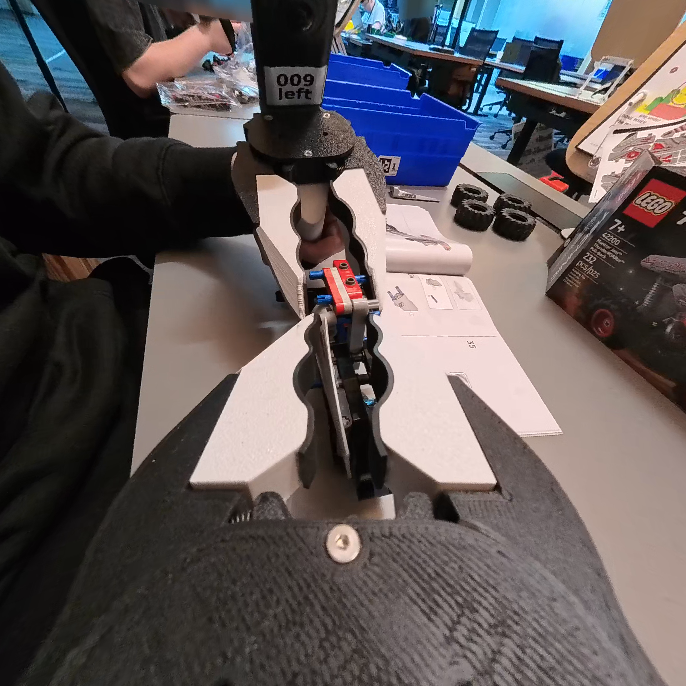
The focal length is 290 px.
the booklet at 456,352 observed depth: 26 centimeters.
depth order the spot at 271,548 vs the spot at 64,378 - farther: The spot at 64,378.
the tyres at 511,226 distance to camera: 42 centimeters.
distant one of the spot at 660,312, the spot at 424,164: The spot at 424,164.
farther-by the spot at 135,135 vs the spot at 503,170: 25 centimeters.
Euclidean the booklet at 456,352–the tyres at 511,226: 28 centimeters.
